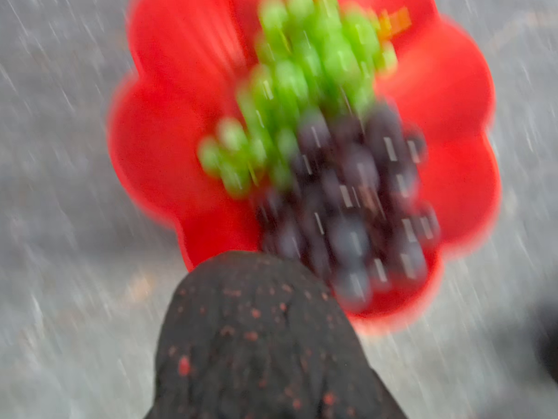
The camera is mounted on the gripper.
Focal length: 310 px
<question>Who is nearer to the camera, the spot at <533, 278> or the spot at <220, 137>?</question>
<answer>the spot at <220, 137></answer>
<question>Work out how far the spot at <175, 164> is from the camera's viewpoint.</question>
<answer>about 198 mm</answer>
<question>Checking: how far is the spot at <325, 244> from my camera right now?</question>
<answer>about 146 mm</answer>
<question>distance from camera to the spot at <365, 197>?</question>
<answer>about 144 mm</answer>
<question>What's the range from the camera to the spot at <8, 35>?</question>
<answer>about 212 mm</answer>
<question>I want to know how far the spot at <555, 215> is from the camera.</question>
<answer>about 290 mm</answer>
<question>The spot at <555, 215> and the spot at <175, 164>: distance?</question>
<answer>about 329 mm</answer>
